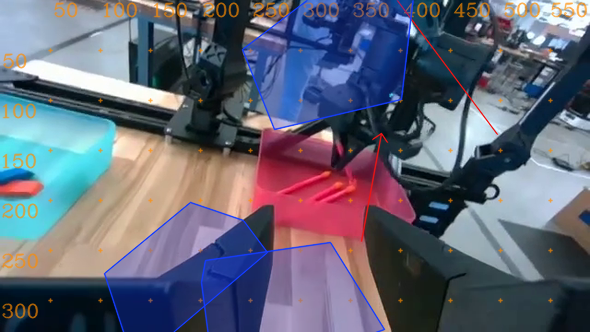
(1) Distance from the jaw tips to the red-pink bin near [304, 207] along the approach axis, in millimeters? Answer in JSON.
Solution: {"answer_mm": 298}
